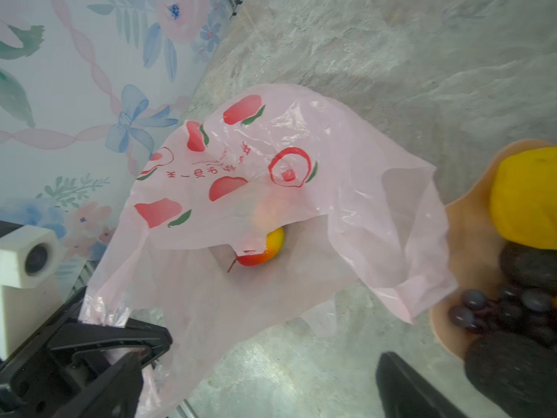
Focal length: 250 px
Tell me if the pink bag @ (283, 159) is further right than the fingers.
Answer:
yes
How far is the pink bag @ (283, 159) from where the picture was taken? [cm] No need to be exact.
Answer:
around 32 centimeters
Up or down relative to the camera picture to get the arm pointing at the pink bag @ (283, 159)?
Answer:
up
